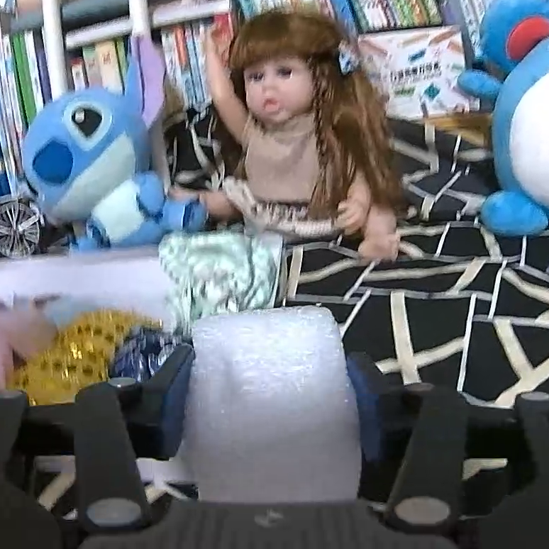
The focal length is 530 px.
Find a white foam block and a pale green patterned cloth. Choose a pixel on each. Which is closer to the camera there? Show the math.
White foam block: pixel (270, 406), depth ≈ 12.1 cm
Pale green patterned cloth: pixel (219, 272), depth ≈ 34.5 cm
Compare the depths: 12.1 < 34.5
Answer: white foam block
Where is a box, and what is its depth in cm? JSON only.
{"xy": [416, 67], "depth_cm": 54.9}
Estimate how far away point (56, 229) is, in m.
0.608
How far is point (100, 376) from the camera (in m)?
0.275
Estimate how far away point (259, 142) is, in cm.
50.5
